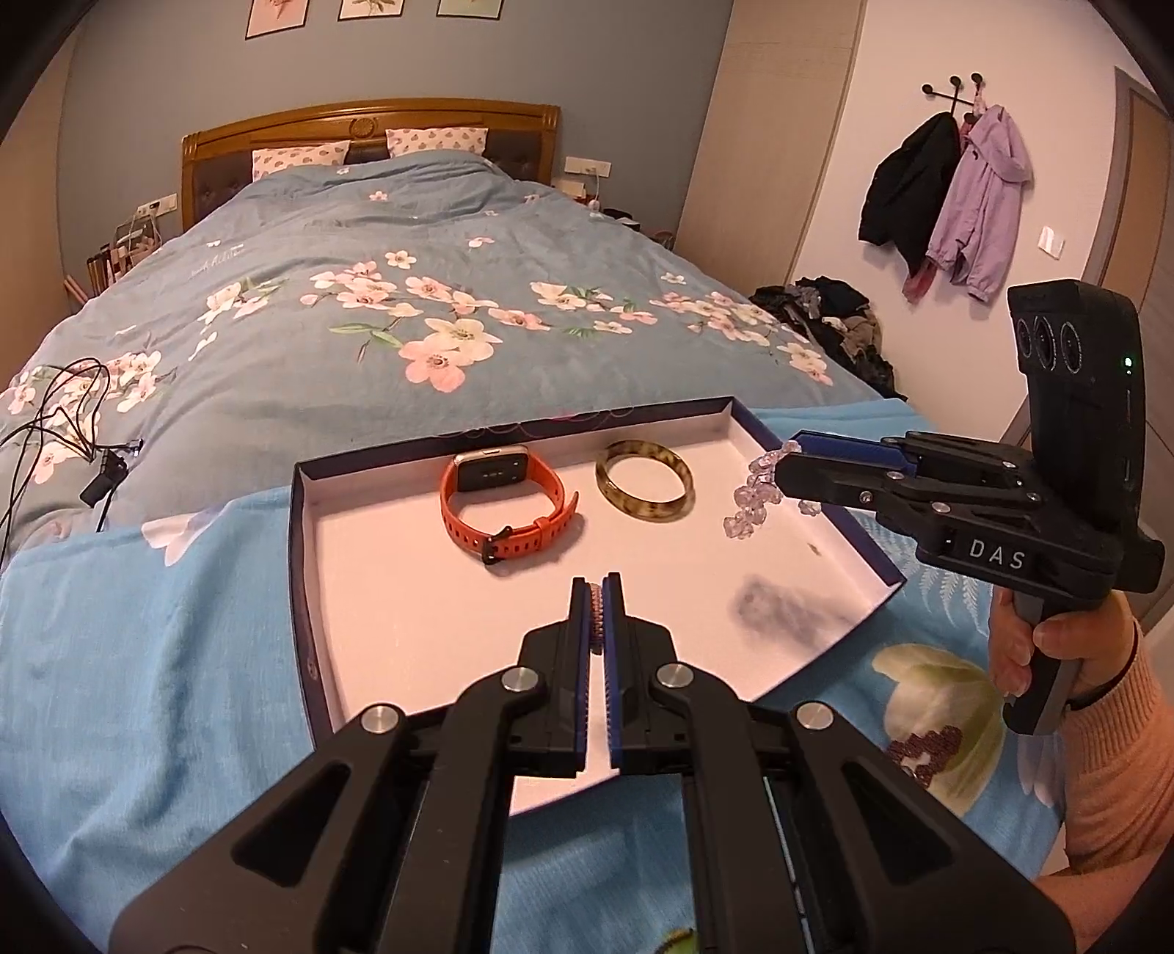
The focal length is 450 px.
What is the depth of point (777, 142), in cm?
157.4
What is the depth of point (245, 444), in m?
0.31
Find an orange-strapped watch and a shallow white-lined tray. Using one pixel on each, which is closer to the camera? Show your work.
Orange-strapped watch: pixel (475, 472), depth ≈ 23.8 cm
Shallow white-lined tray: pixel (409, 621), depth ≈ 18.4 cm
Compare the depths: 18.4 < 23.8
Answer: shallow white-lined tray
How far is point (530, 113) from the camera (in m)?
1.58
